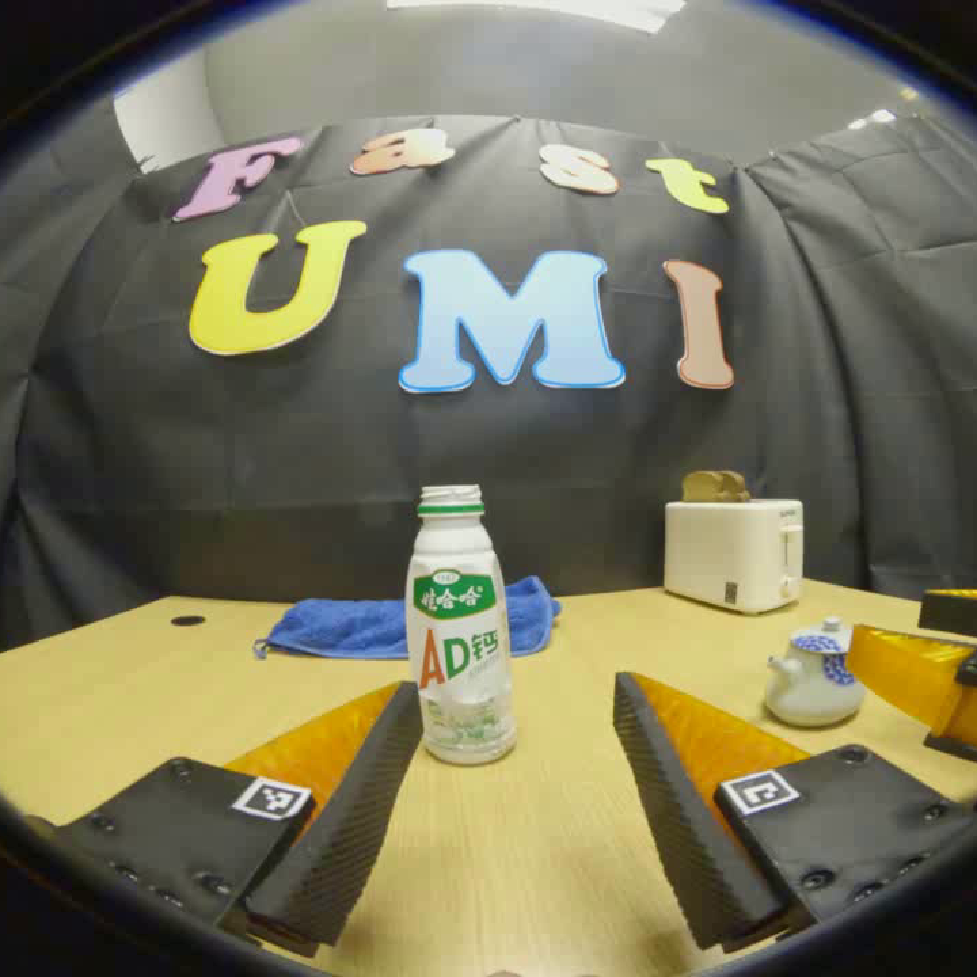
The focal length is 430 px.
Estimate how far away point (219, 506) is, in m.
0.60
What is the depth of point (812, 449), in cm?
70.4
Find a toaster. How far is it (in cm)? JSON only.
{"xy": [732, 540], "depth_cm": 51.7}
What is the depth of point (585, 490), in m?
0.67
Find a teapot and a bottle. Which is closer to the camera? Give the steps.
Teapot: pixel (816, 694), depth ≈ 20.4 cm
Bottle: pixel (455, 592), depth ≈ 22.8 cm
Comparison: 20.4 < 22.8
Answer: teapot
